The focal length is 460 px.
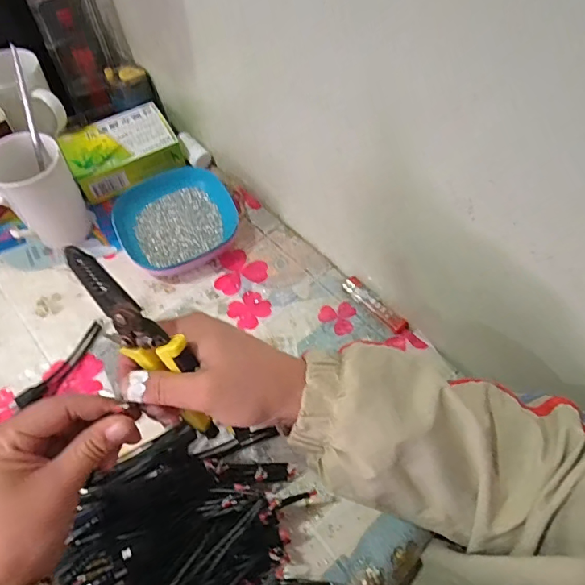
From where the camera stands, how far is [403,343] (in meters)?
0.505

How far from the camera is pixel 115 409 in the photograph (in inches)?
11.30

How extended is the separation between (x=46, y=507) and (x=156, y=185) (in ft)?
1.344

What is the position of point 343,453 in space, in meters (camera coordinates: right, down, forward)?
(0.031, 0.098, 0.282)

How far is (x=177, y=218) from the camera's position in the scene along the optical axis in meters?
0.574

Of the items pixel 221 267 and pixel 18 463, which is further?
pixel 221 267

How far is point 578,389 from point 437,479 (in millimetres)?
171

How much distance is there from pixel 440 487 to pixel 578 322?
0.159 metres

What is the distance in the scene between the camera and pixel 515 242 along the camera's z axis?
13.16 inches

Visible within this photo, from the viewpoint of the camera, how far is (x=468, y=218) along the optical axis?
357mm

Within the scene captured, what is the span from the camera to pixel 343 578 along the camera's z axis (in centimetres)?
39.2

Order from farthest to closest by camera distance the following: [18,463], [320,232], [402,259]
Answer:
[320,232], [402,259], [18,463]

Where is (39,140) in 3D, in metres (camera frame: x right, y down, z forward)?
(-0.280, -0.168, 0.512)

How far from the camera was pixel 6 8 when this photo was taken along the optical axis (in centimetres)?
69.3

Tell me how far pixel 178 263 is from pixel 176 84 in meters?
0.236

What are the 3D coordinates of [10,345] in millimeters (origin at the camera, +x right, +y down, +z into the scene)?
(-305, 57, 501)

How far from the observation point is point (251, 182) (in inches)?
24.01

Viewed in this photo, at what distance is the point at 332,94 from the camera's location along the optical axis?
0.402 meters

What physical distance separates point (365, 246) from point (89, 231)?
0.344m

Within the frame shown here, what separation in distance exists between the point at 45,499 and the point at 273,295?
0.324m

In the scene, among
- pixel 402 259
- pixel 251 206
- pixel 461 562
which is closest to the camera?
pixel 461 562

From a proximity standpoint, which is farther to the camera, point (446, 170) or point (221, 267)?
point (221, 267)

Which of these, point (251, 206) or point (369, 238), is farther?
point (251, 206)
